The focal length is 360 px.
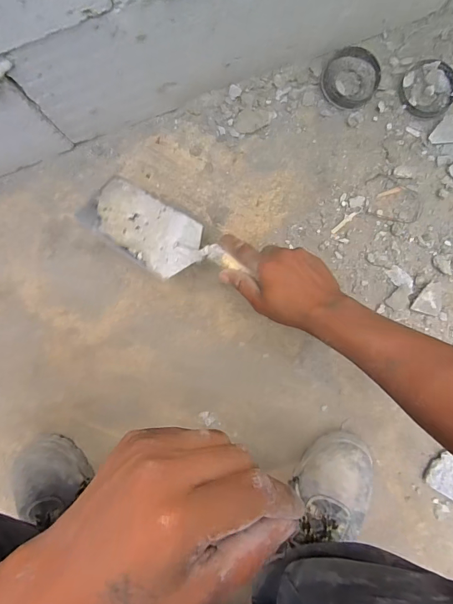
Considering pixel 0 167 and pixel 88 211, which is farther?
pixel 0 167

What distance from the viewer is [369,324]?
32.7 centimetres

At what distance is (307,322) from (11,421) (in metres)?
0.505

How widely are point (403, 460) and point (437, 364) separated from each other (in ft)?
1.142

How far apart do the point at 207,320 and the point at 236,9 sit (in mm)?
397

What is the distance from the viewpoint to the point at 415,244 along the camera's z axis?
0.546 m

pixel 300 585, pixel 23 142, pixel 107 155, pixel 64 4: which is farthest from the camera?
pixel 107 155

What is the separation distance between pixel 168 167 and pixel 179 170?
0.019 m

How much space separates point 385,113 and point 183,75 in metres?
0.311

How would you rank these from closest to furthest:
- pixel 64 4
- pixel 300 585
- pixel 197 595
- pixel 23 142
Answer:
pixel 197 595 → pixel 300 585 → pixel 64 4 → pixel 23 142

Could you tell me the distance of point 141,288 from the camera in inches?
22.12

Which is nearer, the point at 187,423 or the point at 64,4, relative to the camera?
the point at 64,4

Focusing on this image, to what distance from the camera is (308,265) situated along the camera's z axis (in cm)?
37.0

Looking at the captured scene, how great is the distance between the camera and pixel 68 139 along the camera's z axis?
0.537 meters

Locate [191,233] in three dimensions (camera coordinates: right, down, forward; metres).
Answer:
(-0.045, -0.091, 0.470)

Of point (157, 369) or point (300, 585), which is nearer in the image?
point (300, 585)

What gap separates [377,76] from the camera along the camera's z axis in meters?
0.534

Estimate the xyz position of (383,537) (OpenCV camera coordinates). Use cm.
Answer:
(23.9, 35.8, 54.9)

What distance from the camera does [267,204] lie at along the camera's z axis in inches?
22.00

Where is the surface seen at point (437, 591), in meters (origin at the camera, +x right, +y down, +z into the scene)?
(0.126, 0.172, 0.215)

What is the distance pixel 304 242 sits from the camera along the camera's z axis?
0.555 metres

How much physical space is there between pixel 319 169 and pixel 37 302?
488 mm

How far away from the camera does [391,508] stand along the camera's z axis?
0.549 meters
